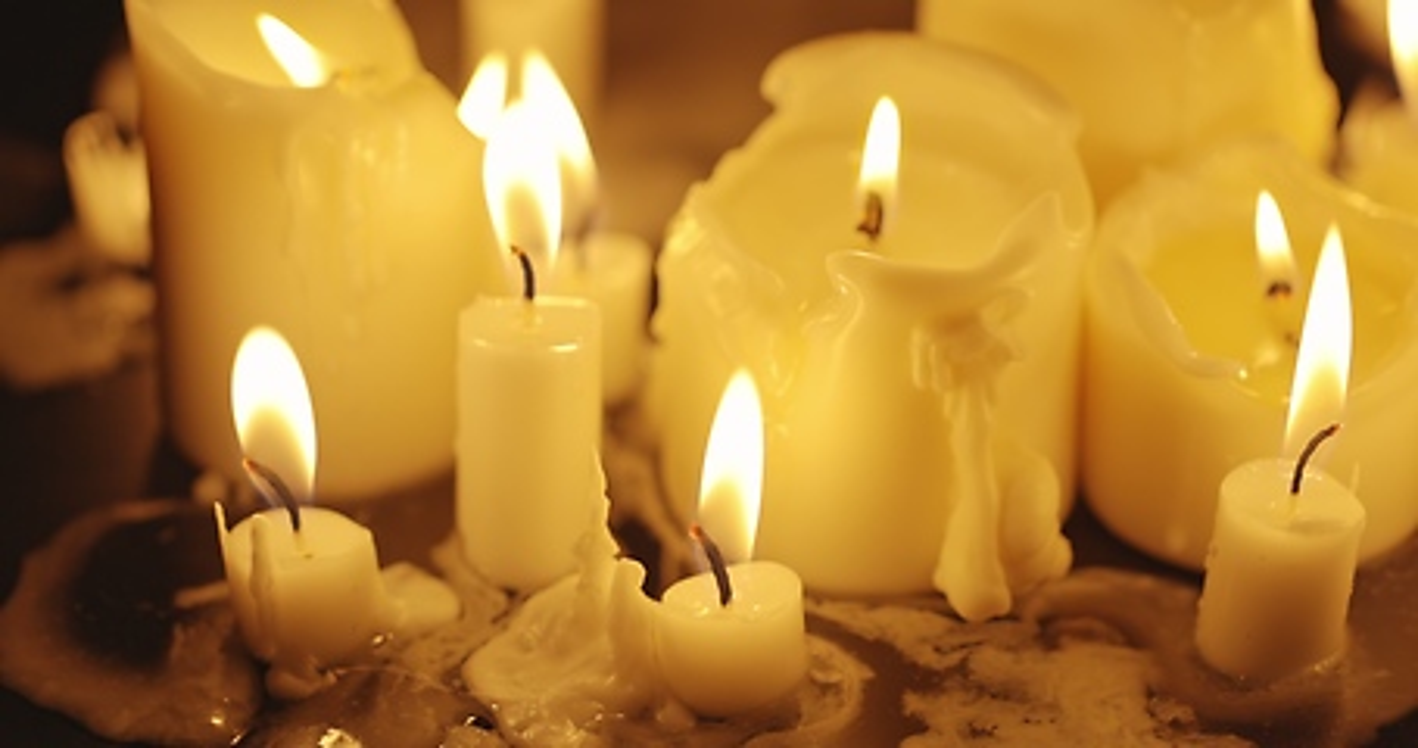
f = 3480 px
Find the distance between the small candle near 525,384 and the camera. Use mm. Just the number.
537
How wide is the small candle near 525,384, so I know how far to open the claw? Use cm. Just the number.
2.1
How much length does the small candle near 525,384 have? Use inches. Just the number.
3.0
